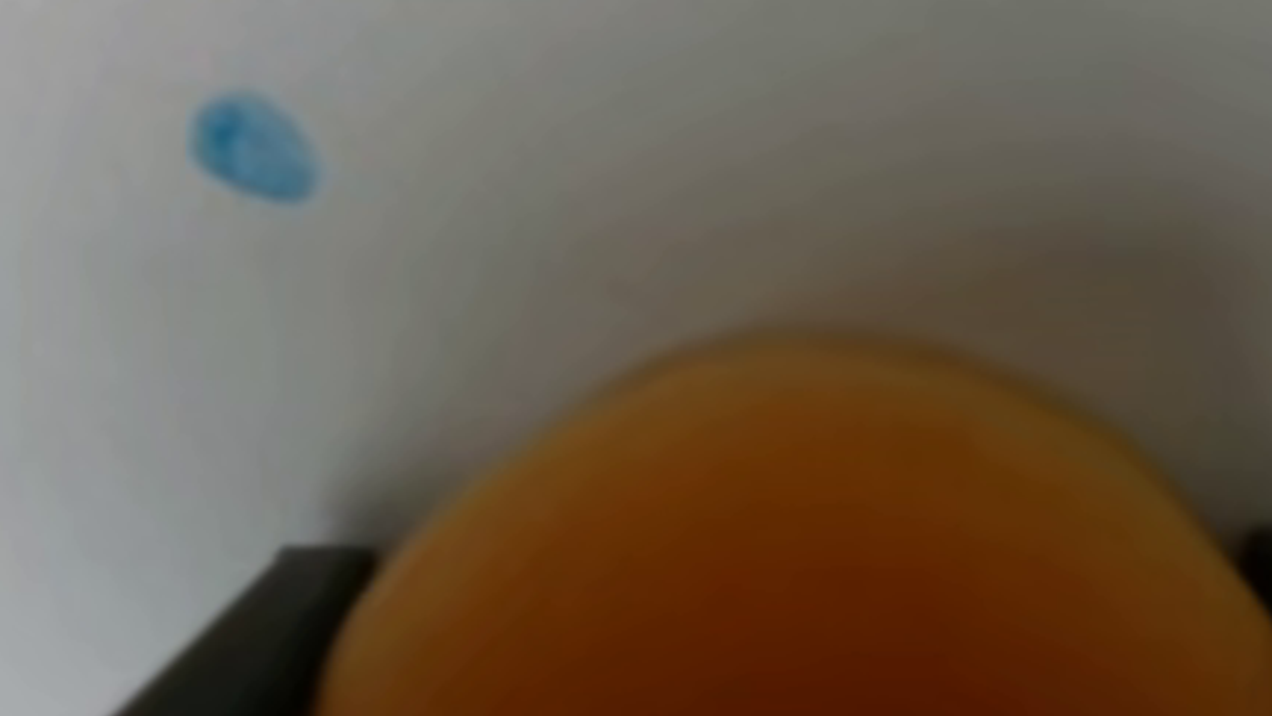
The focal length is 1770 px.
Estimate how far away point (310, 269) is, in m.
0.115
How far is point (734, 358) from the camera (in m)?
0.111
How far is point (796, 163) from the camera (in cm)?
11.1
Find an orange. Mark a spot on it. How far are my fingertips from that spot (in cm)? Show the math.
Where the fingertips would meet: pixel (815, 636), depth ≈ 12.0 cm
Orange: pixel (814, 608), depth ≈ 9.0 cm
Forward = object depth − fingertip depth = 9.0 − 12.0 = -3.0 cm
Right of the fingertips ≈ -0.1 cm
Down from the fingertips ≈ -0.9 cm
Straight-line distance = √(forward² + right² + down²) = √((-3.0)² + (-0.1)² + (-0.9)²) = 3.1 cm
